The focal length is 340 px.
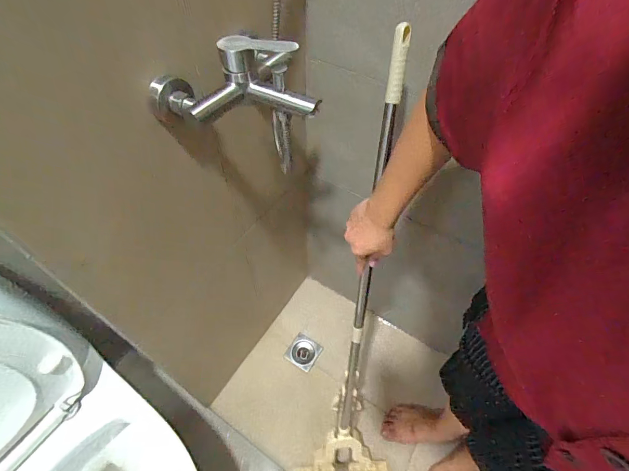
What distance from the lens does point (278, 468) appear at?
1040 millimetres

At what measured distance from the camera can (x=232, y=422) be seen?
1.091 meters

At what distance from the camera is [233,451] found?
3.437 ft

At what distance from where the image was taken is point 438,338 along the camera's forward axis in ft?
3.524

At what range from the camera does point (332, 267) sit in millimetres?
1252

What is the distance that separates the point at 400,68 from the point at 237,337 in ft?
3.252

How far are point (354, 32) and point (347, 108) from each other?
0.583ft

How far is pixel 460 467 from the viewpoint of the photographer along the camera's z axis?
0.989m

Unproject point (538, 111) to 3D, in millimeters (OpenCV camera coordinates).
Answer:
(123, -68, 187)

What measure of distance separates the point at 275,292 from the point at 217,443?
497mm

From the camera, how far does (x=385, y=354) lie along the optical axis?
1.237m

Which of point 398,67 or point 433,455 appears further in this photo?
point 433,455

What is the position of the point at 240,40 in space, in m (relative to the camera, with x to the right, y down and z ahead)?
(-0.091, -0.240, 0.420)

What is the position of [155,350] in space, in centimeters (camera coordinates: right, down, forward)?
(-48.5, 35.2, 104.1)

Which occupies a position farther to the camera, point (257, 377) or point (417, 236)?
point (257, 377)

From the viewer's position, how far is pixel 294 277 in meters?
1.229

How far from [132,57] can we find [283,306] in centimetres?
88.7

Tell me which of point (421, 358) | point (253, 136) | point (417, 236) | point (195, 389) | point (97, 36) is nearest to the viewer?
point (97, 36)

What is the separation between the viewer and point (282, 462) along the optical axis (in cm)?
105.2

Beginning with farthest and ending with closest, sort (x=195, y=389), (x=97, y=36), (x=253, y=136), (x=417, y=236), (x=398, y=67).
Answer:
(x=195, y=389) → (x=417, y=236) → (x=253, y=136) → (x=97, y=36) → (x=398, y=67)

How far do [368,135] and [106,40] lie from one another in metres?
0.538

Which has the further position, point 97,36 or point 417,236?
point 417,236

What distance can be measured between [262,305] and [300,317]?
0.168 meters
